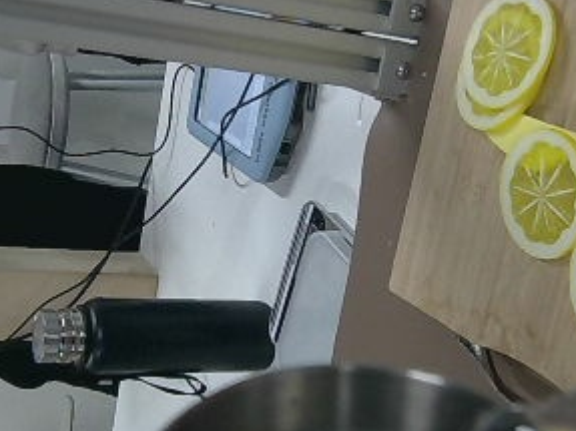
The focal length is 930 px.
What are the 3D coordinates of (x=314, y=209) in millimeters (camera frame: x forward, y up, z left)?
(822, 5, -23)

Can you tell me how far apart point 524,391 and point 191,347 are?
464mm

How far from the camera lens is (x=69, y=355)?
83.7 cm

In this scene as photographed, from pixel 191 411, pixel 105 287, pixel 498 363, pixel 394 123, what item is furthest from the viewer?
pixel 105 287

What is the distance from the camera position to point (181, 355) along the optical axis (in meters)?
0.866

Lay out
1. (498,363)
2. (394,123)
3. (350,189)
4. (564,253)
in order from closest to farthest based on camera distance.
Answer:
(564,253) < (498,363) < (394,123) < (350,189)

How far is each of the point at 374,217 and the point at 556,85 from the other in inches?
6.89

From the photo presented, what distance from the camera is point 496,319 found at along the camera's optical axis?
0.451 metres

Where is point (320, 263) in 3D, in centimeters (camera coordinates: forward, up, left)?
(77.7, -4.0, -2.6)

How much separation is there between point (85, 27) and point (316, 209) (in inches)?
15.39

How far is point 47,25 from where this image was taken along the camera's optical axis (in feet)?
1.479

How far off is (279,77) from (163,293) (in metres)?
0.715

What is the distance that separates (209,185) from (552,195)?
69.5 centimetres

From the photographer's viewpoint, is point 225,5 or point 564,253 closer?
point 564,253

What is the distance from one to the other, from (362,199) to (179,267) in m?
0.589

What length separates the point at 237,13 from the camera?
1.610 feet

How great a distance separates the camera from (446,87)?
19.60 inches

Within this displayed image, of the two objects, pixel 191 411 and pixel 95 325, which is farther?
pixel 95 325

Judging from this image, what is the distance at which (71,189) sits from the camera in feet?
5.370

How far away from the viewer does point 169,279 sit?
1.168 m

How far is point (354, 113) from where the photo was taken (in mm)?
808

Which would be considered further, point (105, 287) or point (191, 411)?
point (105, 287)

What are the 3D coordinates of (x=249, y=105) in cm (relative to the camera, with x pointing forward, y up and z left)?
(92.4, 10.9, 3.8)
